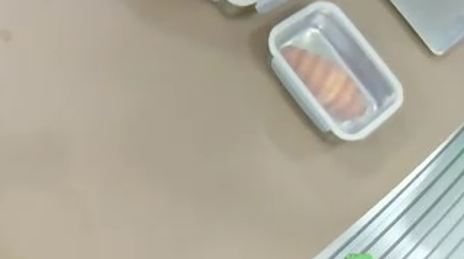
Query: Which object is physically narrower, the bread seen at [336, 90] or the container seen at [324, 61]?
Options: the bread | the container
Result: the bread
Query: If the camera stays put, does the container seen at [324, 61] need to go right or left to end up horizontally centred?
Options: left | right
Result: left
